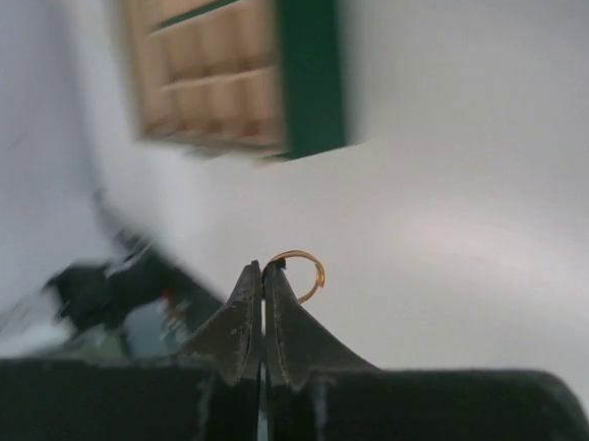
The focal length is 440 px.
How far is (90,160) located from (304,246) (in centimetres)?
61.4

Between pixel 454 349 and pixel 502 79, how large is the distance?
0.515 ft

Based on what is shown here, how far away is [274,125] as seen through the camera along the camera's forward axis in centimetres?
25.6

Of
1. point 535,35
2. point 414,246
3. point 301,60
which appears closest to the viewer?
point 535,35

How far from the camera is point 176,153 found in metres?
0.505

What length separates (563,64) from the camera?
0.187m

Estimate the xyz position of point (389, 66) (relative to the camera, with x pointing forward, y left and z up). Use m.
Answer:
(0.251, -0.053, 0.087)

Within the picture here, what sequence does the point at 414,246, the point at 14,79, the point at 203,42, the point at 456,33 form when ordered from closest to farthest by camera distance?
1. the point at 456,33
2. the point at 414,246
3. the point at 203,42
4. the point at 14,79

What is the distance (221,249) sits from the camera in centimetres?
47.9

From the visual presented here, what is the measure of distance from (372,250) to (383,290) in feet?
0.094

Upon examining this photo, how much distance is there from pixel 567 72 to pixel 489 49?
3.6 cm

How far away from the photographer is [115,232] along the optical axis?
0.810 m

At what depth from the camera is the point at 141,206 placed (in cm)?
65.1

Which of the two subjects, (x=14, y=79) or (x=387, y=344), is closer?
(x=387, y=344)

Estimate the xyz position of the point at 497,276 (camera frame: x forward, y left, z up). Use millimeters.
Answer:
(236, -107, -30)

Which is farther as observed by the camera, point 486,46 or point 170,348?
point 170,348

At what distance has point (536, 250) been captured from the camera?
0.217 metres

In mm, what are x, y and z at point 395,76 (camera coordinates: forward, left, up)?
(250, -56, 81)

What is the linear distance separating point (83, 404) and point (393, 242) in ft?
0.875

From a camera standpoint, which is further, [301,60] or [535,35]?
[301,60]

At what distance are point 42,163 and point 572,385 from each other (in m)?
0.816

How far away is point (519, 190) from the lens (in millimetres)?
215

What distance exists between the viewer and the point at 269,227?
394 mm
